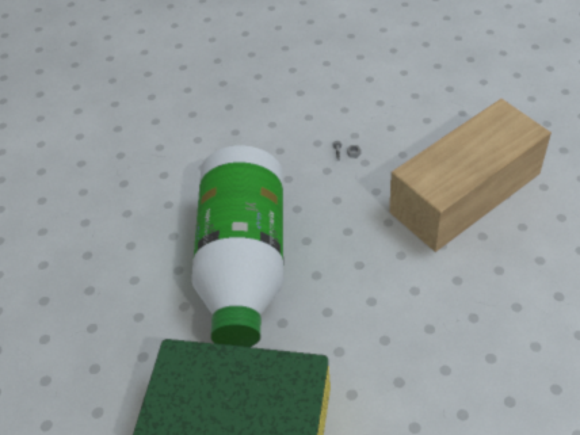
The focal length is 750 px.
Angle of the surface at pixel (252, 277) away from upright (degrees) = 46
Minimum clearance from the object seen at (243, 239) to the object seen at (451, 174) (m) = 0.07
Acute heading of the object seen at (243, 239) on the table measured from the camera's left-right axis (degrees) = 89
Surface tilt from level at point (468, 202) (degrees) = 89
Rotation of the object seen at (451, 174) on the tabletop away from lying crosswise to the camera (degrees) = 38
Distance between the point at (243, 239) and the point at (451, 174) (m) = 0.15
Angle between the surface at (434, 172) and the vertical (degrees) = 90
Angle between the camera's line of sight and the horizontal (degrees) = 51
